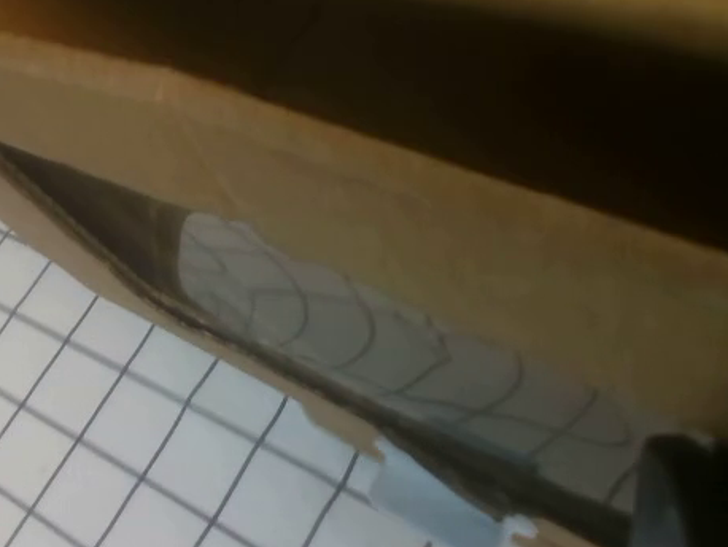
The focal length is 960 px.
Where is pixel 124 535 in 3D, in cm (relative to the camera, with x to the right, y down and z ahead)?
(-11.1, 12.1, 43.9)

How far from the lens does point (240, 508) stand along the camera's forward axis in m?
0.424

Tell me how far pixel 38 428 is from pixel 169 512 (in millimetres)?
103

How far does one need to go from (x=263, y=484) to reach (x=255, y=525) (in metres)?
0.019

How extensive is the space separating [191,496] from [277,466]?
1.74 inches

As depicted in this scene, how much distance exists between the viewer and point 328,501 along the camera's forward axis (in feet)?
1.344

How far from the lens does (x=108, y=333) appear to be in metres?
0.514

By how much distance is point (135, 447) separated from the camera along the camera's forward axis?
0.464 metres

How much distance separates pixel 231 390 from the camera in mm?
462

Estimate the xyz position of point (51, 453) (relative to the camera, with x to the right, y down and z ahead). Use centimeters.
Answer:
(-15.8, 9.2, 48.1)

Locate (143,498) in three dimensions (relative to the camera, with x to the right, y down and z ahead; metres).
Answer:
(-0.104, 0.106, 0.446)

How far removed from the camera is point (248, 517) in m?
0.420

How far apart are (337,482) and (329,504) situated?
10 millimetres

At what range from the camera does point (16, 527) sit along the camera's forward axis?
464 mm

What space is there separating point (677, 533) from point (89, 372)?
444mm

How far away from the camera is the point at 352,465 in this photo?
41.5 centimetres

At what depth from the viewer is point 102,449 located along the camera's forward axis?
18.56 inches
